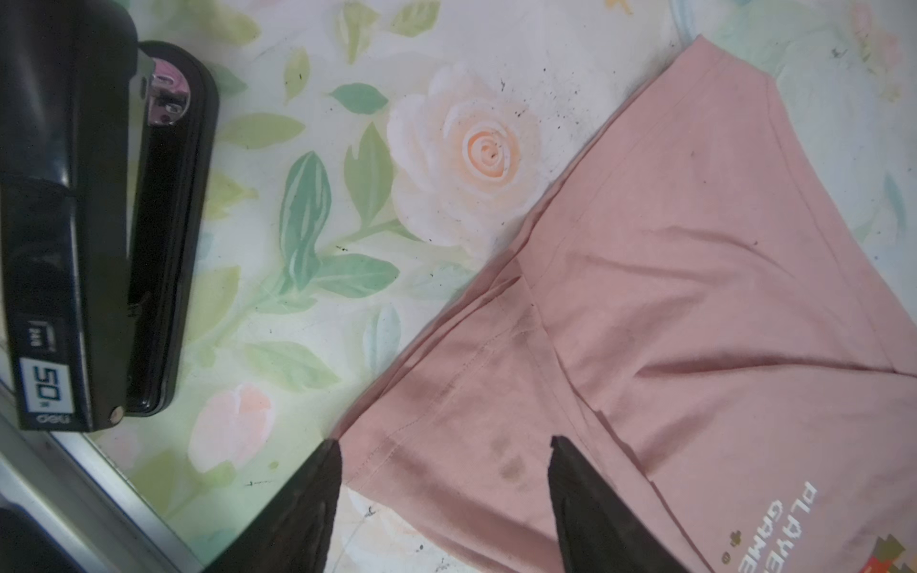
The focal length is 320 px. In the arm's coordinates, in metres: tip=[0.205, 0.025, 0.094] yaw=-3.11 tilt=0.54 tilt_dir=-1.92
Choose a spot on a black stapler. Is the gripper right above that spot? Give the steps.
Black stapler: at (99, 223)
Going straight down, the gripper lands at: (410, 382)
Error right in the image ≈ -0.112 m
Error up in the image ≈ 0.069 m
Image right, in the arm's axes = (cos(yaw), sin(yaw)) = (cos(-3.11), sin(-3.11)) = (-1.000, -0.032)
Image up, in the arm's axes = (-sin(yaw), cos(yaw)) = (0.032, -1.000)
Move = error right · image right + error up · image up = -0.112 · (-1.000, -0.032) + 0.069 · (0.032, -1.000) = (0.114, -0.065) m
New position = tip + move = (0.205, 0.025) + (0.114, -0.065) = (0.319, -0.040) m
Distance to move = √(0.114² + (-0.065)²) = 0.131 m
Lined up (within 0.02 m)? 0.131 ≥ 0.02, so no
